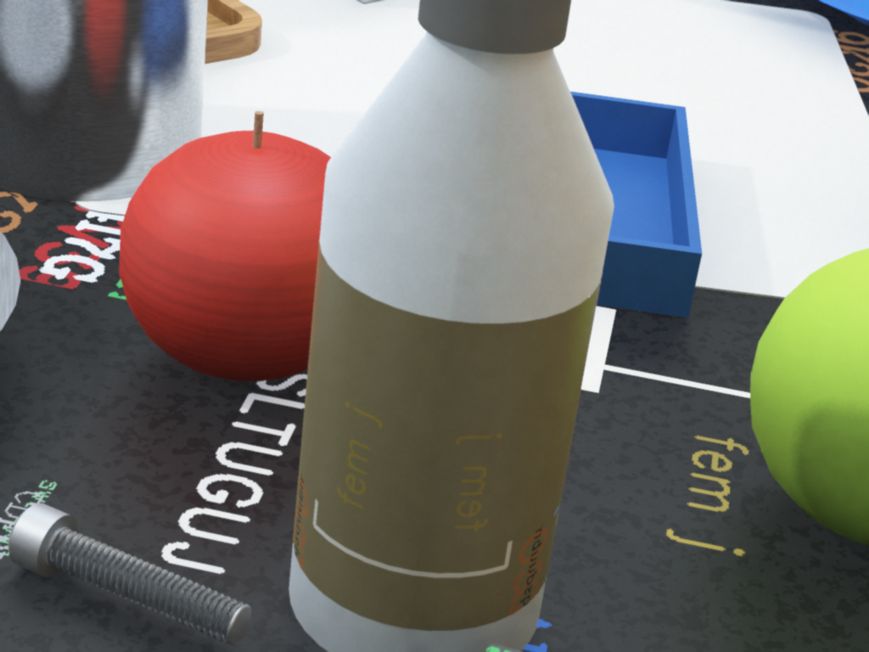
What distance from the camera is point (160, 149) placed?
22.91 inches

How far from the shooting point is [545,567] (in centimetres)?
40.0

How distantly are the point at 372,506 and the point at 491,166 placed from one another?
82mm

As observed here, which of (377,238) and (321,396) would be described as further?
(321,396)

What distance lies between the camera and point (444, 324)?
1.134 feet

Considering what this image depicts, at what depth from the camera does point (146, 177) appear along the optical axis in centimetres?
47.5

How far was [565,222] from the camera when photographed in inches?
13.55

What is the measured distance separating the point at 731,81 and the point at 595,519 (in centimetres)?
33.5

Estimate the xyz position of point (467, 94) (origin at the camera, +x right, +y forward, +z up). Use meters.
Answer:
(0.006, 0.337, 0.045)

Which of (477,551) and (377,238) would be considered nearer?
(377,238)

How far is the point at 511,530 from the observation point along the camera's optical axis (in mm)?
378

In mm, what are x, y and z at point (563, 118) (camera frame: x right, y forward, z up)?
(26, 346, 42)

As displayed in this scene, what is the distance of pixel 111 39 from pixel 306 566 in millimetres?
225

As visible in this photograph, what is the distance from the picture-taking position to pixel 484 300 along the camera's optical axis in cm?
34.3

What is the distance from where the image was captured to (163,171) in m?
0.469

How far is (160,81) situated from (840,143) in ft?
0.928

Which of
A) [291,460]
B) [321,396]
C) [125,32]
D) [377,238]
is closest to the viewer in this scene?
[377,238]
